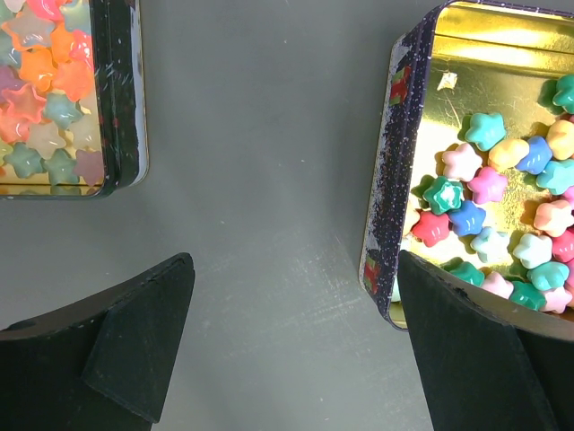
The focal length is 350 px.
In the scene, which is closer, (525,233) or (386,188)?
(386,188)

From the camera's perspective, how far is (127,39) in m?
0.19

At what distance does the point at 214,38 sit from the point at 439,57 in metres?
0.14

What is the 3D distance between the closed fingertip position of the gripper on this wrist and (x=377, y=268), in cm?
7.8

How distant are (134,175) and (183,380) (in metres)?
0.15

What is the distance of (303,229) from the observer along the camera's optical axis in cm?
23.5

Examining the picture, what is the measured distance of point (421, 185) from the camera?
0.746 feet

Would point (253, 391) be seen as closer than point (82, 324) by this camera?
No

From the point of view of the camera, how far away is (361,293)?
248mm

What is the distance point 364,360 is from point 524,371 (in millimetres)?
208

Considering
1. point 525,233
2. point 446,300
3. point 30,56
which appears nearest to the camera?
point 446,300

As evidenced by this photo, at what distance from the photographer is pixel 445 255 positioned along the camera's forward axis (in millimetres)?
238

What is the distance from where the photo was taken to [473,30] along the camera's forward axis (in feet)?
0.64

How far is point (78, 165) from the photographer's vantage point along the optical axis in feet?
0.68

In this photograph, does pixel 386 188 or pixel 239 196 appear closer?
pixel 386 188

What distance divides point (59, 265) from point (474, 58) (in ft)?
0.97

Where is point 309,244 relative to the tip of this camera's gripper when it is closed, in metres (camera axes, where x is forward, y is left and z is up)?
(0.089, -0.011, 0.000)

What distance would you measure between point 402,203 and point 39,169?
0.21 metres

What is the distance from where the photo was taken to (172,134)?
0.714ft

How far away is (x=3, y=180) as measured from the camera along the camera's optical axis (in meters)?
0.21

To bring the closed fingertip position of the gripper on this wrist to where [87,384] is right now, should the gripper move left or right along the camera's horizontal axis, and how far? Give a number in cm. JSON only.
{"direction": "left", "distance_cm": 4.5}

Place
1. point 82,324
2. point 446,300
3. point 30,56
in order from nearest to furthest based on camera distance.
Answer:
point 82,324 → point 446,300 → point 30,56

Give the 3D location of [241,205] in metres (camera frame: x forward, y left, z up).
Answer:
(0.229, 0.033, 0.007)

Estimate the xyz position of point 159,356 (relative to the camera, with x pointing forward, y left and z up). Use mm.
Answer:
(113, 43, -46)

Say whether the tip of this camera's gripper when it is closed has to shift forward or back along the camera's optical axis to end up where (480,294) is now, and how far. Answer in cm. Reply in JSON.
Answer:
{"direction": "back", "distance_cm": 5.4}

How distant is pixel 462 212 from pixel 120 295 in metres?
0.20

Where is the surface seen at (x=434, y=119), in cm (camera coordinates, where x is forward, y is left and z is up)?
(22.0, -9.0, 6.1)
